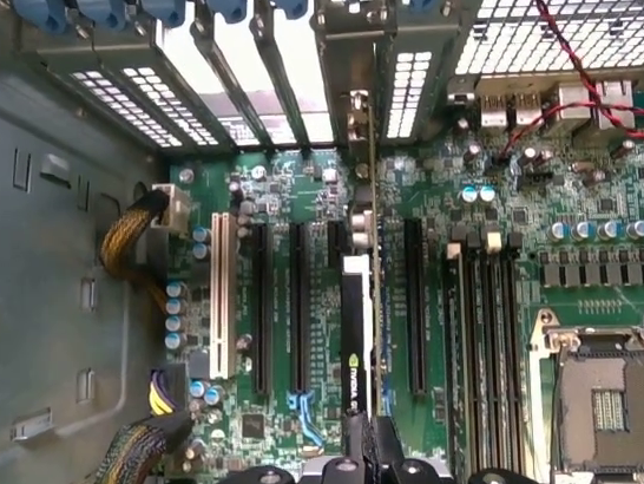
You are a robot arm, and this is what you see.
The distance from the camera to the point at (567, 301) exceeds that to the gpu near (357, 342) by 63 millimetres.
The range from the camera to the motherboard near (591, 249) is 240 millimetres.
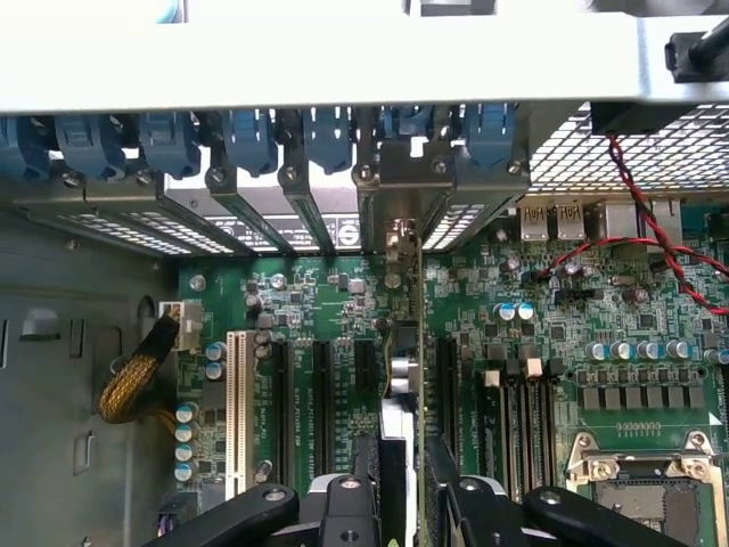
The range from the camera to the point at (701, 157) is 159 millimetres.
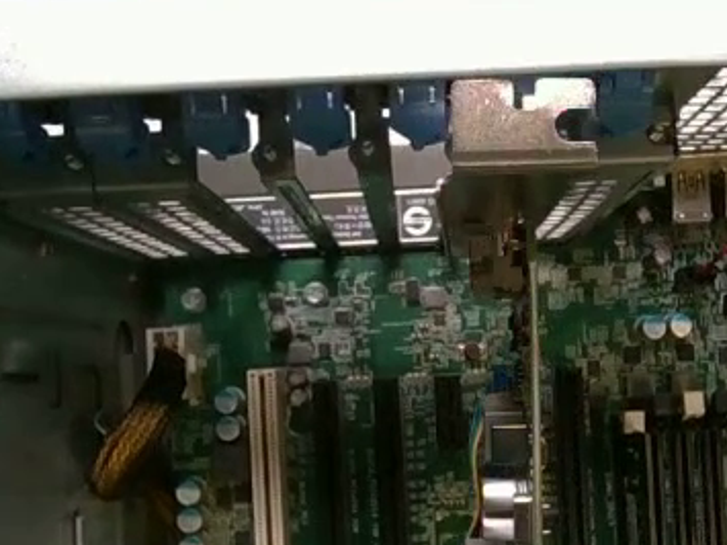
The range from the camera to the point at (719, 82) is 184 millimetres.
